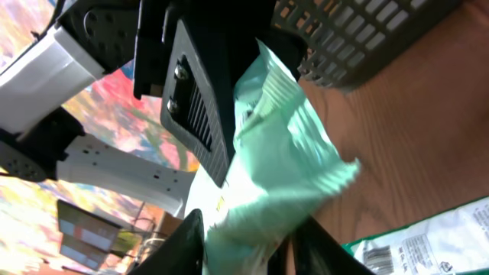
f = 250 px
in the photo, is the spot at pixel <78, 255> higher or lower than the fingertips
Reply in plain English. In the photo, the spot at pixel <78, 255> appears lower than the fingertips.
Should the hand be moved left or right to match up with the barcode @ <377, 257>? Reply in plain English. Easy: right.
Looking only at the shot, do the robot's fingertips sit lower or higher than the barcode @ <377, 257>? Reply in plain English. The robot's fingertips are higher in the shot.
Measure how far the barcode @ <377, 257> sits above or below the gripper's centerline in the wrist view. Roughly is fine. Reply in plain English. Estimate: 15 cm down.
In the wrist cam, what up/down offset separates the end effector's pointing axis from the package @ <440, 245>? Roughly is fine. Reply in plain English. You need 11 cm down.
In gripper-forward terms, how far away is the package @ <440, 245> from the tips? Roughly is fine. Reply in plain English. I'd say 9 cm.
